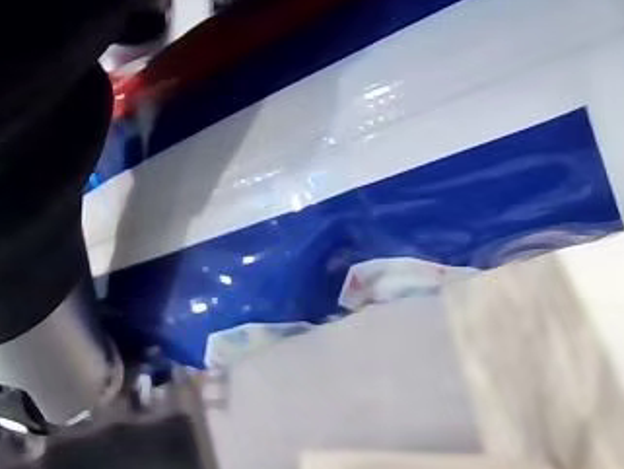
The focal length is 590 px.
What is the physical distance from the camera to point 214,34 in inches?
3.00

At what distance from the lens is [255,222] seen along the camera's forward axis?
3.06 inches

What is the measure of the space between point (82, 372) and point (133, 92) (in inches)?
1.65

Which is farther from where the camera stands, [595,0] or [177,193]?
[177,193]

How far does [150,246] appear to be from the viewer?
8.5cm

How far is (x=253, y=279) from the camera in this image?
0.268ft

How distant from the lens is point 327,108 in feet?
0.227

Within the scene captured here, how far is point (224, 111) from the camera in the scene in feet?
0.244

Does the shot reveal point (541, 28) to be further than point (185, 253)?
No

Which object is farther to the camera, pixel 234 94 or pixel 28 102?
pixel 234 94

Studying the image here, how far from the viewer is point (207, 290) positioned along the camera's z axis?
8.5cm

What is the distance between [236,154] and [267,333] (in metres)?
0.029

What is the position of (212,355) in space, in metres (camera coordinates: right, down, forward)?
(-0.016, 0.019, 0.093)

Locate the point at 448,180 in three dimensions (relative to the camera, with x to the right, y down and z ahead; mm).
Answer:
(15, -6, 69)

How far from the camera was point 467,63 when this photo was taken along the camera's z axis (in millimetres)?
64

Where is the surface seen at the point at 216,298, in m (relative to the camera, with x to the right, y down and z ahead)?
(-0.014, 0.009, 0.085)

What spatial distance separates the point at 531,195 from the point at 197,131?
0.041 metres

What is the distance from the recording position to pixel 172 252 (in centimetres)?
8.4
